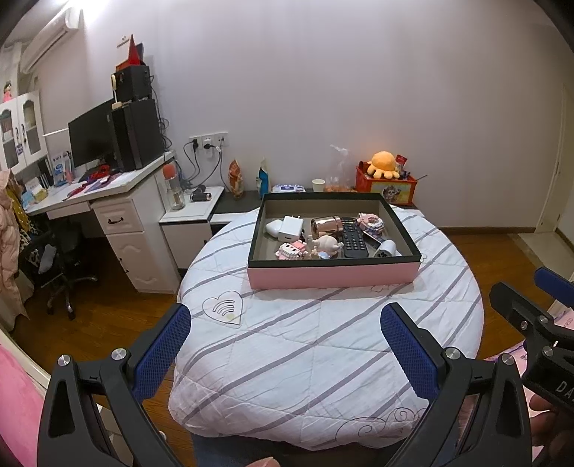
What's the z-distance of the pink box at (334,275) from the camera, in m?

about 0.343 m

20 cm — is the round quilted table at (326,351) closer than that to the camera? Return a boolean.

false

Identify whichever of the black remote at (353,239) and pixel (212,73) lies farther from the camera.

pixel (212,73)

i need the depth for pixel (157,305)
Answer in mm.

about 1180 mm

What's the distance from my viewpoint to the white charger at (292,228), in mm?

about 433 mm

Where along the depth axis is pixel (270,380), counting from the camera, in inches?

about 9.2 in

